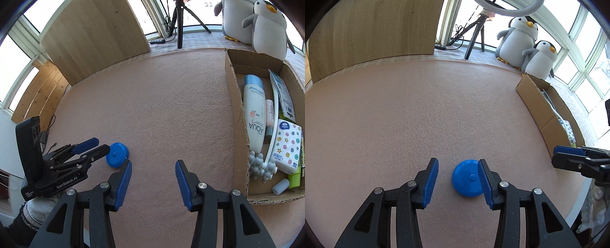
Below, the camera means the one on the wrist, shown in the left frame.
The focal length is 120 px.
The depth of the spot at pixel <167, 63> is 286 millimetres.
Looking through the camera, the brown cardboard box at <236, 114> is about 143 millimetres away.
When the spot at pixel <239, 71> and the spot at pixel <107, 208> are compared by distance to the camera, the closer is the spot at pixel <107, 208>.
Checking the spot at pixel <74, 137> against the spot at pixel <197, 146>, the one with less depth is the spot at pixel <197, 146>.
Straight-line distance, the spot at pixel <87, 82> to the brown cardboard box at <236, 114>: 589 millimetres.
The range from the camera to the spot at pixel <113, 199> is 65 millimetres.
Measured in 3D, the distance from the spot at pixel <113, 199> to the spot at pixel <239, 71> is 305 millimetres.
